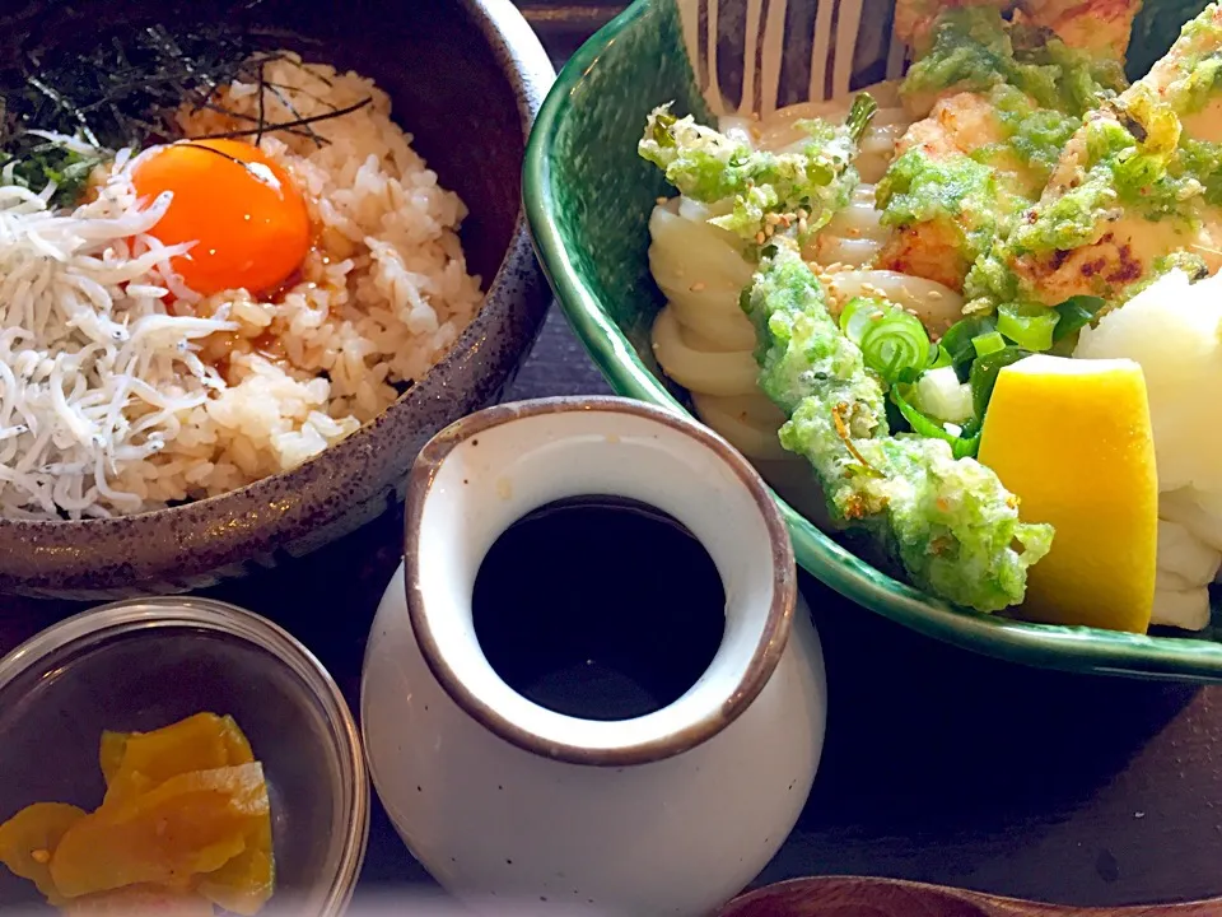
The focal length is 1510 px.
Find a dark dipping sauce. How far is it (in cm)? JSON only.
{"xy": [600, 608], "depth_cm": 24.8}
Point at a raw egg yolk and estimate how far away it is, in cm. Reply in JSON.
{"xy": [227, 214], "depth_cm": 32.3}
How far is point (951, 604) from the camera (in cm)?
24.8
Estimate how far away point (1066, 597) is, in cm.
25.7
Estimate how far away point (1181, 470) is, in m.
0.267
